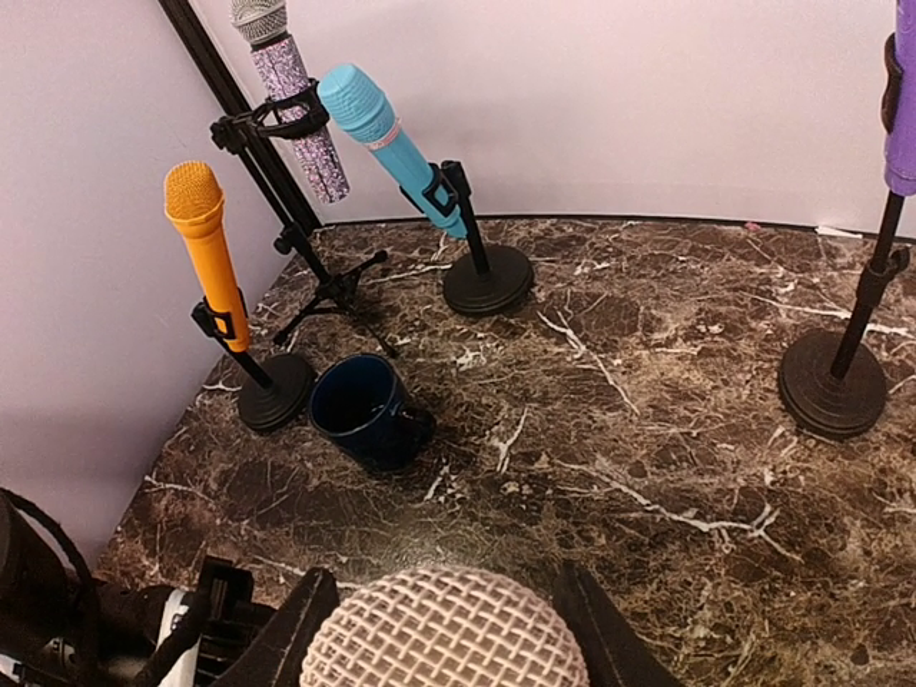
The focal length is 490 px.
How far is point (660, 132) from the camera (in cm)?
50.1
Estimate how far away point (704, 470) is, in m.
0.360
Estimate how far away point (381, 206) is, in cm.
78.1
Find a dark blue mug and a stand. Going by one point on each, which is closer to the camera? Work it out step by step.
Dark blue mug: pixel (390, 437), depth ~ 42.6 cm
Stand: pixel (832, 378), depth ~ 33.8 cm
Comparison: 33.8 < 42.6
Answer: stand
